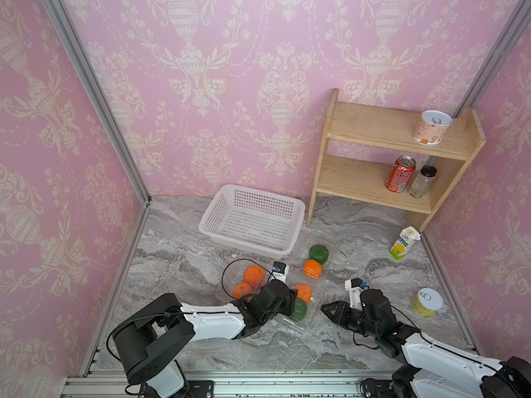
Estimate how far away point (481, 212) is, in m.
0.88
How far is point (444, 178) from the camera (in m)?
0.87
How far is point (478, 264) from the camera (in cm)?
89.3
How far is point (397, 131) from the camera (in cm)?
80.0
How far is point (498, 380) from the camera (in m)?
0.44
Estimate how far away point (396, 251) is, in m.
1.01
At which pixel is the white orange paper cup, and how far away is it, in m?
(430, 131), 0.726 m
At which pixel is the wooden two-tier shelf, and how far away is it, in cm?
(451, 139), 77.6 cm
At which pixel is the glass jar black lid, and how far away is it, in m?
(418, 188), 0.901 m
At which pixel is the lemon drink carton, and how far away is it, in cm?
(410, 234), 93.5 cm
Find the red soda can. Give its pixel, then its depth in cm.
(402, 171), 87.3 cm
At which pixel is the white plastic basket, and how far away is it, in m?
(245, 217), 1.147 m
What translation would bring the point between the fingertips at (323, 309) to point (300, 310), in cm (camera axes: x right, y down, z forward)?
-7.4, -0.2, -2.4
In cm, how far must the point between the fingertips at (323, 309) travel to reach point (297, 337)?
11.9
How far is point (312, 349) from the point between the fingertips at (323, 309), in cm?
12.3
